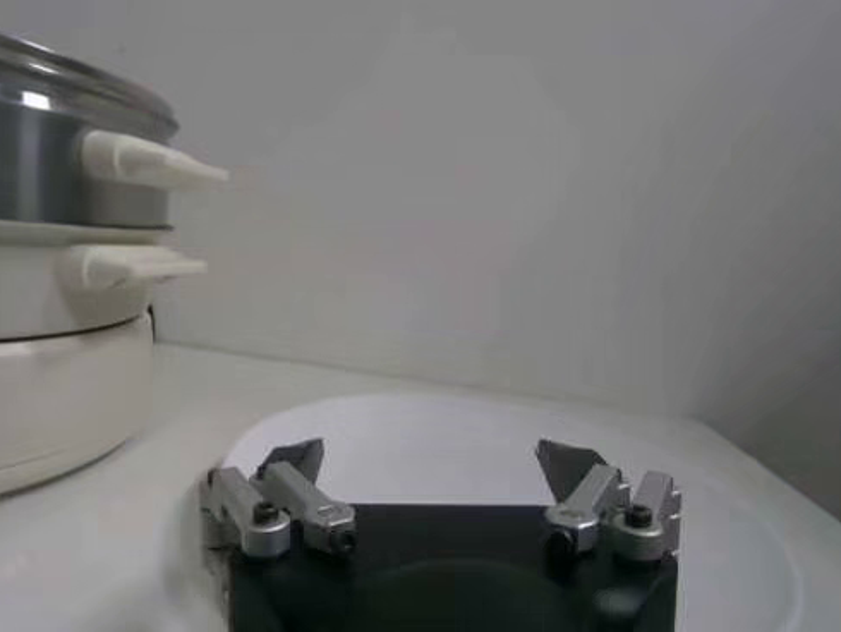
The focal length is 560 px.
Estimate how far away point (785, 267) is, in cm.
60.9
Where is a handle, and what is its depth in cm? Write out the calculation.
Location: (127, 158)
Edges: (81, 151), (228, 176)
Size in pixels = sqrt((228 - 81)^2 + (176 - 151)^2) = 149 px
Actual size: about 8.4 cm
Distance = focal length * actual size / size in pixels = 560 * 8.4 / 149 = 31.6 cm
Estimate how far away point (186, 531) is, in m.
0.296
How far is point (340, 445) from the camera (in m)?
0.396
